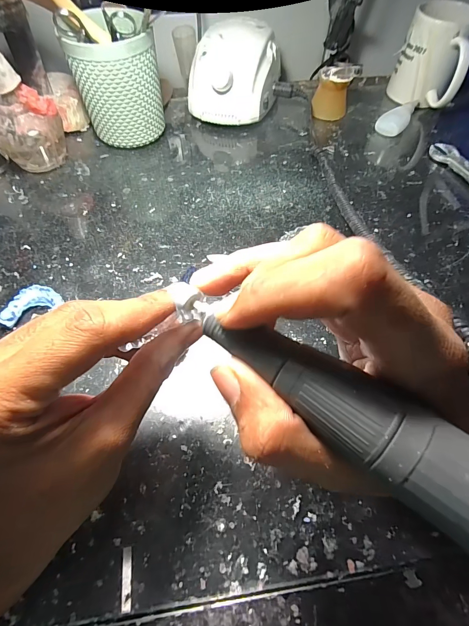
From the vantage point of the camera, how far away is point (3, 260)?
1.010ft

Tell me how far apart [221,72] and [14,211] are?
29.1cm

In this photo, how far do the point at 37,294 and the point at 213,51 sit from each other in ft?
1.165

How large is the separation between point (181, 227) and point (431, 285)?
251mm

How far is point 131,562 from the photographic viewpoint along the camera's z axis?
0.193m

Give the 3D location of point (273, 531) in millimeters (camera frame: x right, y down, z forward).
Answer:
(24, 136, 200)

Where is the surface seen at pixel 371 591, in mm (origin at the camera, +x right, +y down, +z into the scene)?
(80, 162, 187)

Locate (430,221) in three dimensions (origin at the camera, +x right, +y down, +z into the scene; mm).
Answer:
(211, -98, 344)

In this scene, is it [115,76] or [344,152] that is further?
[344,152]

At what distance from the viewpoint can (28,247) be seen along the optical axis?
0.318 m

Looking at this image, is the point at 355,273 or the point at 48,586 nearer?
the point at 355,273

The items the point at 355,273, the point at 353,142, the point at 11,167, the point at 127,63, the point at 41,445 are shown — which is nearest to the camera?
the point at 355,273

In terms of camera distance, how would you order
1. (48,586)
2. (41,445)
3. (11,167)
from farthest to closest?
(11,167), (48,586), (41,445)

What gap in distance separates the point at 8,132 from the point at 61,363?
34.3 centimetres

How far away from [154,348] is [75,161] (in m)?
0.351

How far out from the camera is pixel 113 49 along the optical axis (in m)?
0.313

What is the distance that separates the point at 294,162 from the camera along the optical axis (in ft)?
1.294

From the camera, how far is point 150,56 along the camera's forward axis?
0.341 m

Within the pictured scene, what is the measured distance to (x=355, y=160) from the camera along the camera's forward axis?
0.398 meters

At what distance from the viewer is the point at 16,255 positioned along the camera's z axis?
312mm

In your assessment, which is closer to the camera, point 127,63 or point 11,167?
point 127,63

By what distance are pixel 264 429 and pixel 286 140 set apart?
16.40 inches

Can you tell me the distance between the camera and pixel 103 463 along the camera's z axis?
0.436ft
